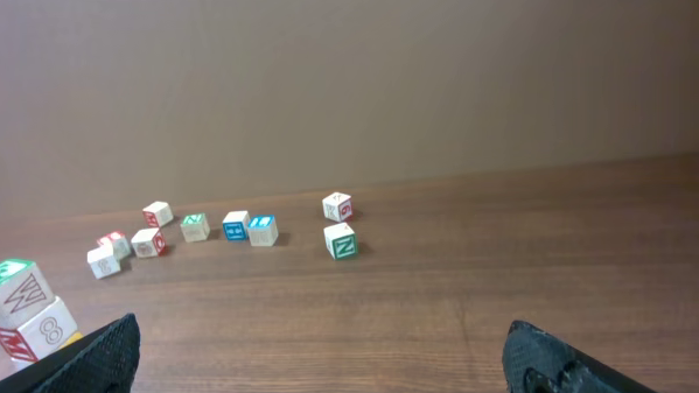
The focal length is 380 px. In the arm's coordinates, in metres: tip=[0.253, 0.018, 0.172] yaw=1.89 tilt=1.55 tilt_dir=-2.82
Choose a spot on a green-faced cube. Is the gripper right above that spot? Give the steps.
Green-faced cube: at (7, 293)
Spot straight below the gripper: below the picture
Error right in the picture ≈ -0.198 m
Error up in the picture ≈ 0.106 m
Picture right, in the arm's axes = (cos(yaw), sin(yaw)) = (cos(1.89), sin(1.89)) = (-0.314, 0.949)
Picture up, in the arm's axes = (-sin(yaw), cos(yaw)) = (-0.949, -0.314)
Move = error right × picture right + error up × picture up = -0.198 × (-0.314, 0.949) + 0.106 × (-0.949, -0.314) = (-0.038, -0.221) m
Goal = tip + move = (0.253, 0.018) + (-0.038, -0.221) = (0.215, -0.203) m
Distance to move = √((-0.038)² + (-0.221)²) = 0.224 m
Lined up (within 0.02 m)? 0.224 ≥ 0.02, so no
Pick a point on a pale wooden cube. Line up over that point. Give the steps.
Pale wooden cube: at (337, 202)
Spot straight below the gripper: below the picture
Error right in the picture ≈ -0.003 m
Error up in the picture ≈ 0.402 m
Picture right, in the arm's axes = (cos(yaw), sin(yaw)) = (cos(1.89), sin(1.89)) = (-0.314, 0.949)
Picture up, in the arm's axes = (-sin(yaw), cos(yaw)) = (-0.949, -0.314)
Move = error right × picture right + error up × picture up = -0.003 × (-0.314, 0.949) + 0.402 × (-0.949, -0.314) = (-0.381, -0.129) m
Goal = tip + move = (0.253, 0.018) + (-0.381, -0.129) = (-0.128, -0.111) m
Distance to move = √((-0.381)² + (-0.129)²) = 0.402 m
Already lined up (within 0.02 m)? 0.402 ≥ 0.02, so no
